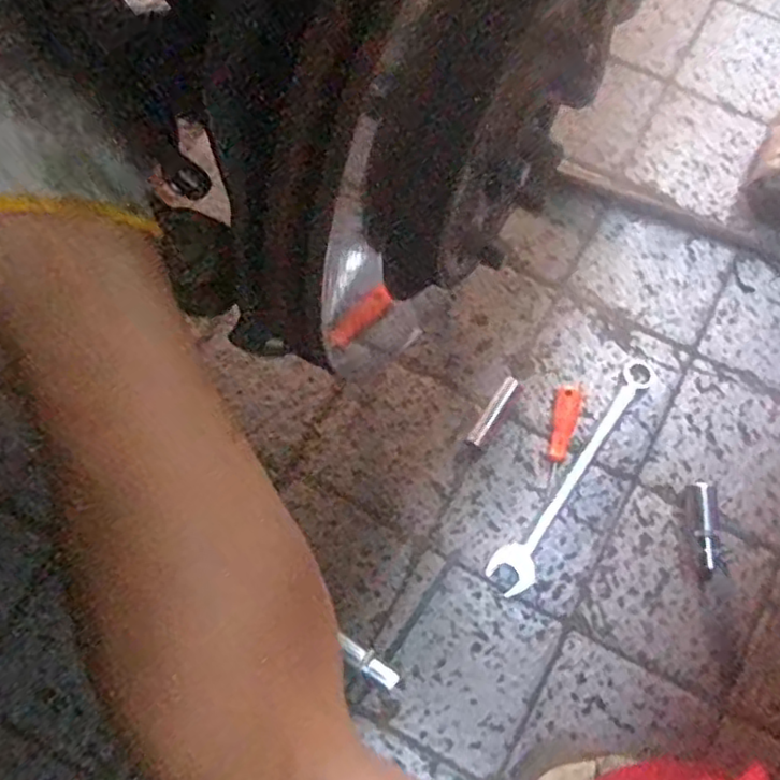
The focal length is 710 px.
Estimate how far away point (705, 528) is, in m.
0.661
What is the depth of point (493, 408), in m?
0.711
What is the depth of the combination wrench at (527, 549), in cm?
70.2
